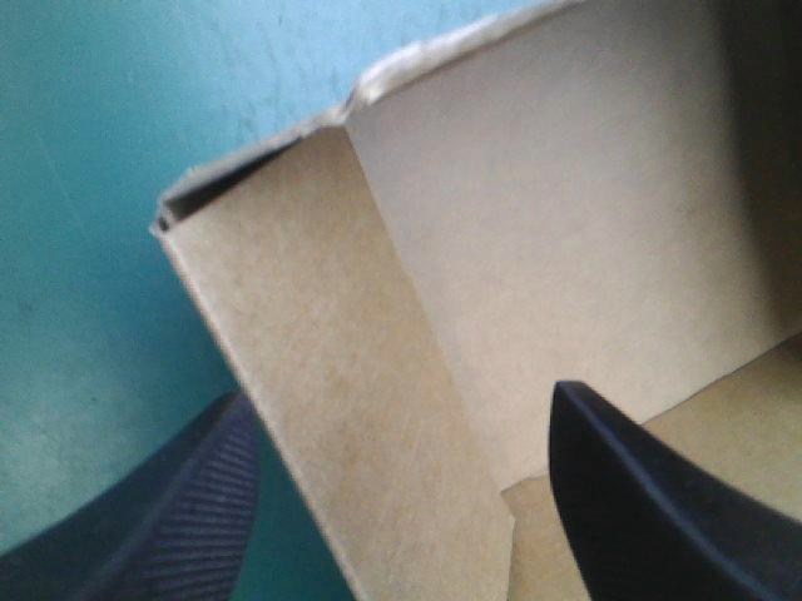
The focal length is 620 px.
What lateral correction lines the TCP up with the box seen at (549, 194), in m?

Right by 0.066m.

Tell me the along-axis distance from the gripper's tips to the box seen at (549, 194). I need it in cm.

~16.0cm.

